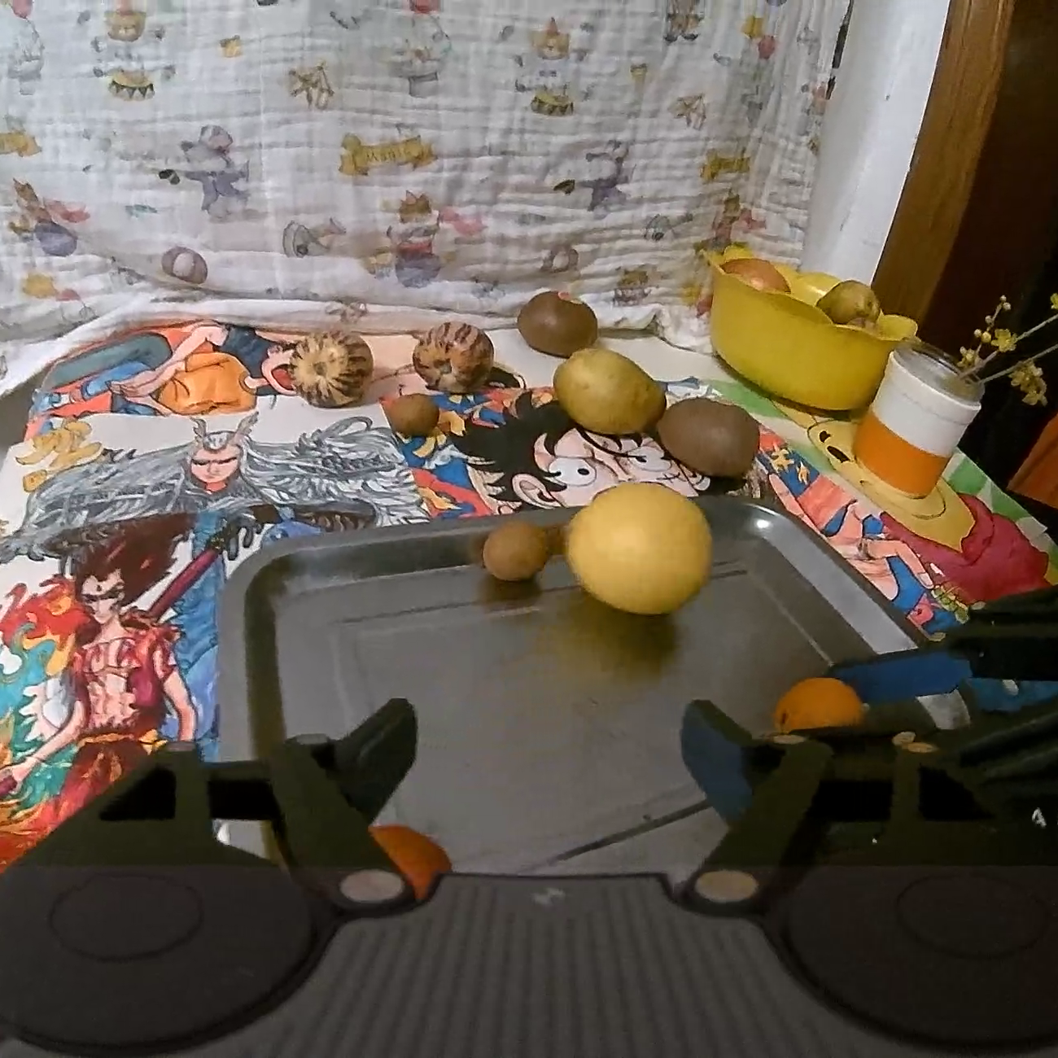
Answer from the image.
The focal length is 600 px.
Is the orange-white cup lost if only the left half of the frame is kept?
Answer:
yes
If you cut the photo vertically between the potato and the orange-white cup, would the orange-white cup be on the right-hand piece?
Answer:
yes
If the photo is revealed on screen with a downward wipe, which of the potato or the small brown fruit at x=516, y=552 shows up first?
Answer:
the potato
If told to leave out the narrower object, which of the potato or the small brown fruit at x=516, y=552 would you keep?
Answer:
the potato
